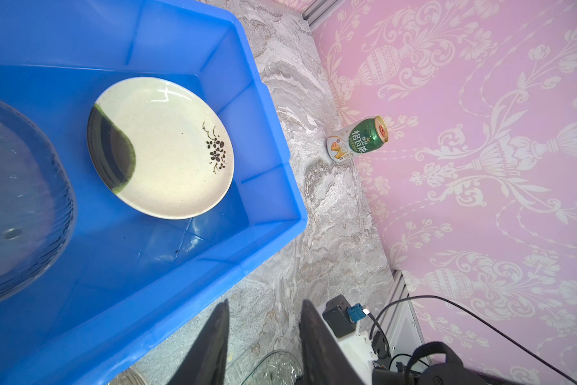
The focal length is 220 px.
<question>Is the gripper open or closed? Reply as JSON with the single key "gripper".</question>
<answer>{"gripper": "open"}</answer>
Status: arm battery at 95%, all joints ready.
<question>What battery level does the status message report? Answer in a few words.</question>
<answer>95% battery</answer>
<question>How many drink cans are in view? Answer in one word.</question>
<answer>One</answer>
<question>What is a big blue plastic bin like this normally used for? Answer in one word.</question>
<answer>Storage</answer>
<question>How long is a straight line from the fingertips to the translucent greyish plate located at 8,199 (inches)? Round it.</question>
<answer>8 inches in a straight line.</answer>
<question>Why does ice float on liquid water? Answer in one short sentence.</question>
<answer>Ice floats because it is less dense than liquid water.</answer>
